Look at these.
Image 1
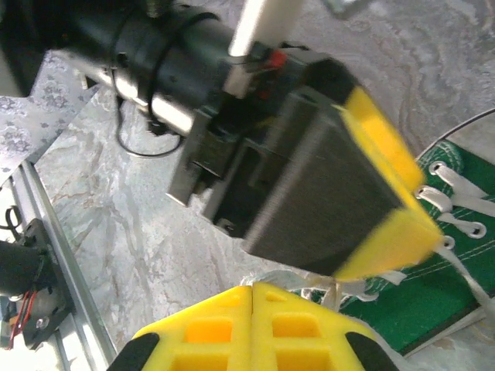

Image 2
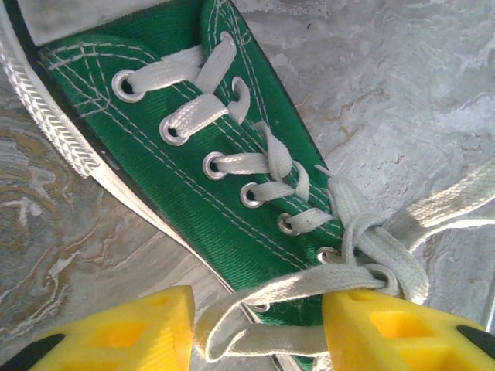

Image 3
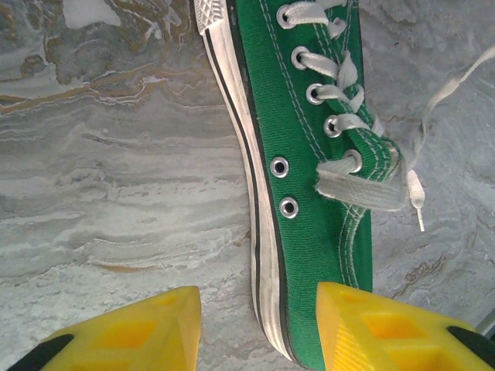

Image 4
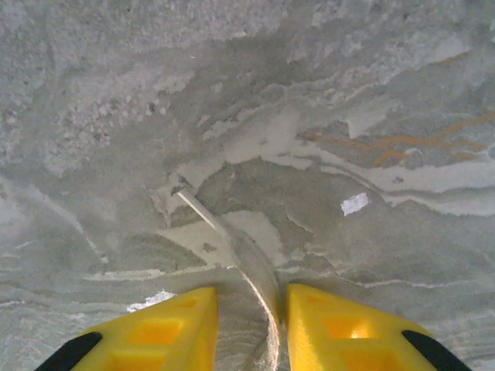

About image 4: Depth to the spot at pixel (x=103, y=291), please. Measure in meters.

0.096 metres.

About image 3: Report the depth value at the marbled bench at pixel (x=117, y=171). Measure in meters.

0.133 metres.

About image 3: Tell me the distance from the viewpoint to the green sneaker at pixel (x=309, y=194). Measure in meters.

0.128 metres.

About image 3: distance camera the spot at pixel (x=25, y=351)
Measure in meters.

0.118 metres.

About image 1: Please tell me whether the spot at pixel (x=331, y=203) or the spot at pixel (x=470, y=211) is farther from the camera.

The spot at pixel (x=470, y=211).

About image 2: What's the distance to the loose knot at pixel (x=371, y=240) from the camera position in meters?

0.090 metres.

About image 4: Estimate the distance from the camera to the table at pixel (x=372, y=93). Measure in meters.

0.076 metres.

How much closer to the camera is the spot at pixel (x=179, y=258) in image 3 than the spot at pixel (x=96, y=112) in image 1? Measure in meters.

0.401 metres.

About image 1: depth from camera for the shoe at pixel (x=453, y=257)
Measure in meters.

0.170 metres.

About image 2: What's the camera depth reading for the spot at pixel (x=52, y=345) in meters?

0.061 metres.

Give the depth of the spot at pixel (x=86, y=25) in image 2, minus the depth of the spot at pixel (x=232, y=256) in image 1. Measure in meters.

-0.192 metres.

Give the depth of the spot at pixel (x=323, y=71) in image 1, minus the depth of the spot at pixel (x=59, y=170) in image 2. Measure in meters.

0.038 metres.

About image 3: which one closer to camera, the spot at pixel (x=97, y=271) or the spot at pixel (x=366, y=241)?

The spot at pixel (x=97, y=271).

